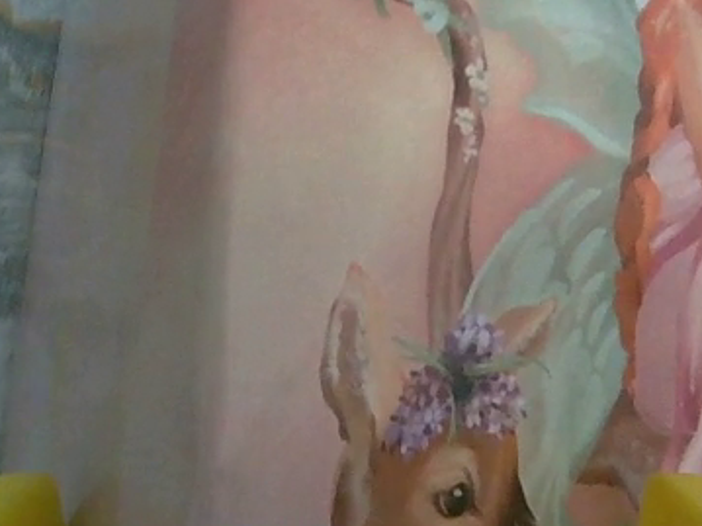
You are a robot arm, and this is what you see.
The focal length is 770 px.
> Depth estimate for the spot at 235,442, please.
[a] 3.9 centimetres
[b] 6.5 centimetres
[b] 6.5 centimetres
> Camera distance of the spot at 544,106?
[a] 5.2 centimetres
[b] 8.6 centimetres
[b] 8.6 centimetres
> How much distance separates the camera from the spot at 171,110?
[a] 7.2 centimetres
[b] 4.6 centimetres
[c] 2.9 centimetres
[a] 7.2 centimetres
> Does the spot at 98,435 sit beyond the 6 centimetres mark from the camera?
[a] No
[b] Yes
[b] Yes
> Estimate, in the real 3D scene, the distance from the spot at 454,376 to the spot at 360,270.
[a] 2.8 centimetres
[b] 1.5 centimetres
[b] 1.5 centimetres
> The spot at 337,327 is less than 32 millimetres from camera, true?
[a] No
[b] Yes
[a] No
